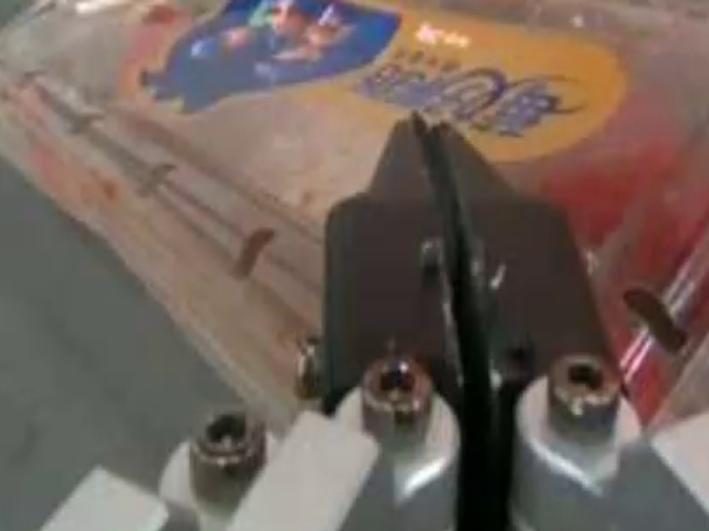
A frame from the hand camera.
Q1. Need to know if the surface at 464,42 is further from the camera than the surface at 607,504. Answer yes or no.
A1. yes

Q2. Need to know if the surface at 516,481 is further from the camera than the surface at 510,250. Answer yes or no.
A2. no

Q3. Need to know if the surface at 560,464 is further from the camera than the surface at 499,45. Answer yes or no.
A3. no

Q4. what is distance of the surface at 318,497 to the camera
Roughly is fine.
A4. roughly 80 millimeters

